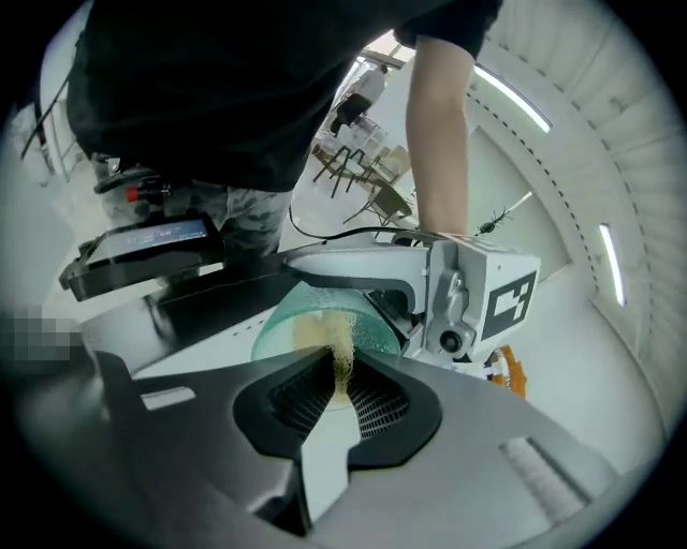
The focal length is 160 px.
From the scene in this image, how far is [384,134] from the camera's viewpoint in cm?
300.7

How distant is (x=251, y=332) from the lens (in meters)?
0.198

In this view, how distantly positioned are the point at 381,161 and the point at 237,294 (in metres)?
4.031

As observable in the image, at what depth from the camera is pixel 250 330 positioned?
7.79 inches

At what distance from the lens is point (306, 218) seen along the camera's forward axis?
1.675 metres

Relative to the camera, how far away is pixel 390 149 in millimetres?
3112

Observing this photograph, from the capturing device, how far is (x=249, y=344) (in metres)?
0.188

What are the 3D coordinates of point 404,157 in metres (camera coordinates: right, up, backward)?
(1.347, 2.487, -3.085)

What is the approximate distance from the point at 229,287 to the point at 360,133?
4.470 meters

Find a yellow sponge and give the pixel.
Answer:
(341, 346)

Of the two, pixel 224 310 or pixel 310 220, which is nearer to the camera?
pixel 224 310

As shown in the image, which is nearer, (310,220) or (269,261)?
(269,261)

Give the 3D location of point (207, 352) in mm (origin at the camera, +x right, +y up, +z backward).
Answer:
(-168, -104, -151)

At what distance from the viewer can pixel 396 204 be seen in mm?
1488

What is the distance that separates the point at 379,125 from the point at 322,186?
2513 mm

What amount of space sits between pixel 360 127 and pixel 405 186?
1.813 meters

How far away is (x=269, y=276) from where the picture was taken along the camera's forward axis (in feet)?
0.832
